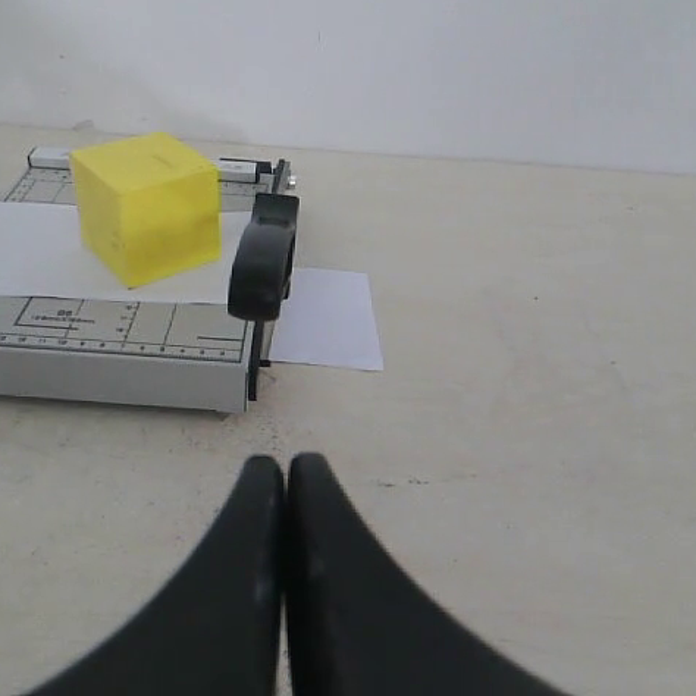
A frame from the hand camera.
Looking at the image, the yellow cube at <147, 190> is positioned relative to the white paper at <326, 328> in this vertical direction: up.
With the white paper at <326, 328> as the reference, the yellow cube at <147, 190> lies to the left in the picture.
